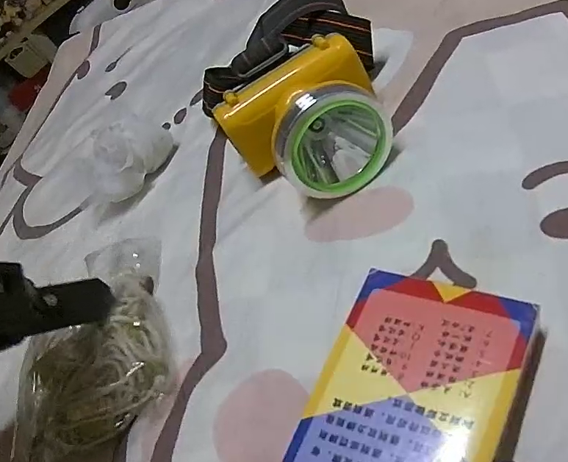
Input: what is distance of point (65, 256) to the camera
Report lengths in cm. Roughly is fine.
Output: 34 centimetres.
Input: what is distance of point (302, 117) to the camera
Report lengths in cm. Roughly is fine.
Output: 21 centimetres.
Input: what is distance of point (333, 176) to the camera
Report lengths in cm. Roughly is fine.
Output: 23 centimetres.
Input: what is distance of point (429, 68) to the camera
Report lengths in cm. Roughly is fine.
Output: 27 centimetres.
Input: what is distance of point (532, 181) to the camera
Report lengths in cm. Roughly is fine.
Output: 19 centimetres.
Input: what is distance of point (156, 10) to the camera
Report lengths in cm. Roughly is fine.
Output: 53 centimetres.
